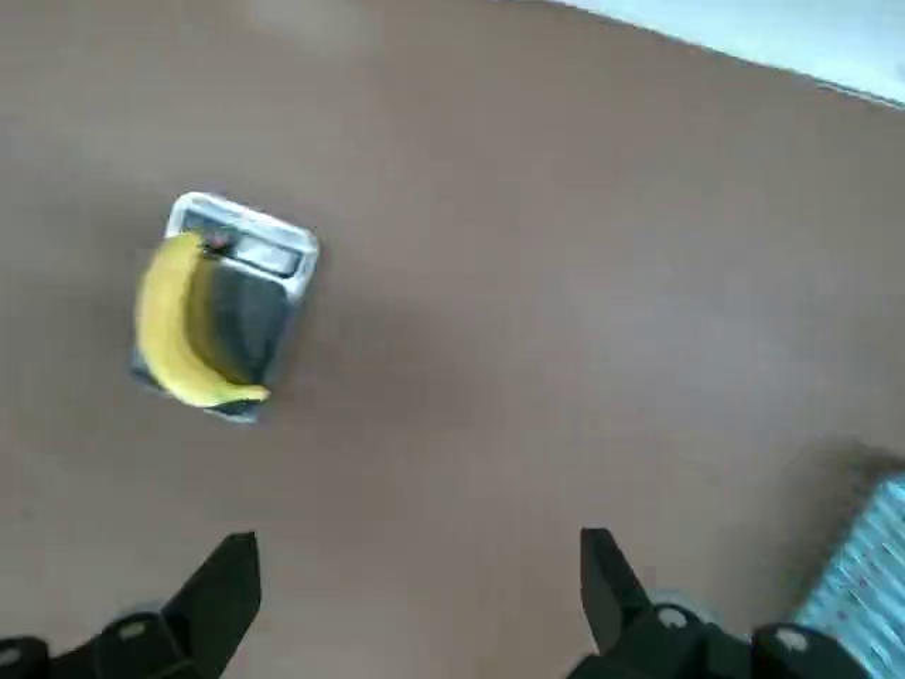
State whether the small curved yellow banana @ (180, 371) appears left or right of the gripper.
left
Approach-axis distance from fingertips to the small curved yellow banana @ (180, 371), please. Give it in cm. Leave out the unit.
35.1
